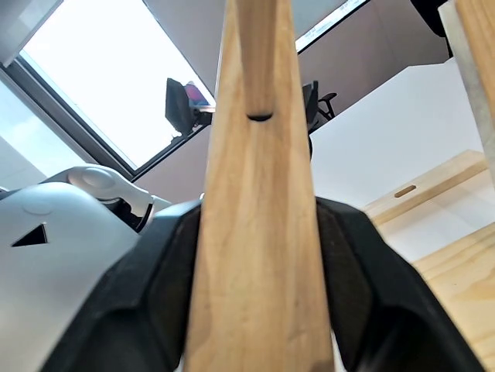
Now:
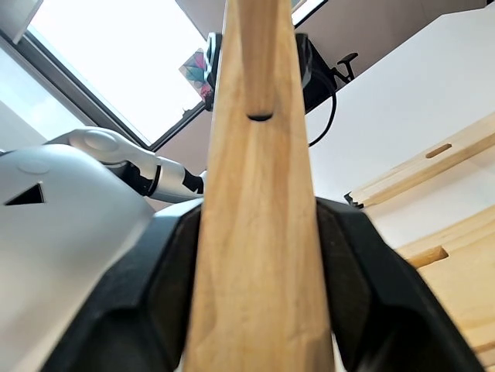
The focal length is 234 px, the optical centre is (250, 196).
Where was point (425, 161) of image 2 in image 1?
[394, 200]
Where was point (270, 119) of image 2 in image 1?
moved
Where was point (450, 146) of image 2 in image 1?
[415, 187]
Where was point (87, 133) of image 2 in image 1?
[86, 170]
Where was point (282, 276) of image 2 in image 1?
moved
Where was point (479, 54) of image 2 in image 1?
[441, 104]
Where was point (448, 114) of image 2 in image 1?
[414, 157]
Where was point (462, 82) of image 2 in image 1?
[426, 129]
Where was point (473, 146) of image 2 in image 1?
[435, 188]
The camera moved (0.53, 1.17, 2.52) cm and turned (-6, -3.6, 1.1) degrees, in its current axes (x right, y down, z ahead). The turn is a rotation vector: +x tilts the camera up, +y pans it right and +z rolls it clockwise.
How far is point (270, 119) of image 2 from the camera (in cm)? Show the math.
Match in image 1: it moved, so can't triangulate
Depth ≈ 9.9 cm
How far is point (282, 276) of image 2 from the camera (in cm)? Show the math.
Match in image 1: it moved, so can't triangulate
Depth ≈ 7.2 cm
